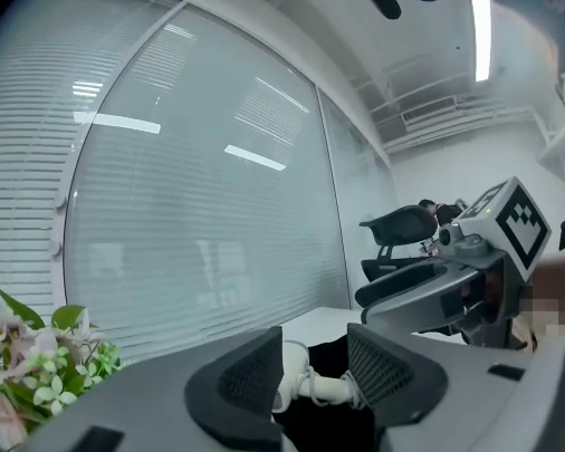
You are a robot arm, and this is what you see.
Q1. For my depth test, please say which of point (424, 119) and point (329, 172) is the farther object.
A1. Probably point (424, 119).

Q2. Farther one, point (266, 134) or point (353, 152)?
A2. That's point (353, 152).

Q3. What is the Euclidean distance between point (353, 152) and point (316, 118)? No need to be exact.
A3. Just about 2 feet.

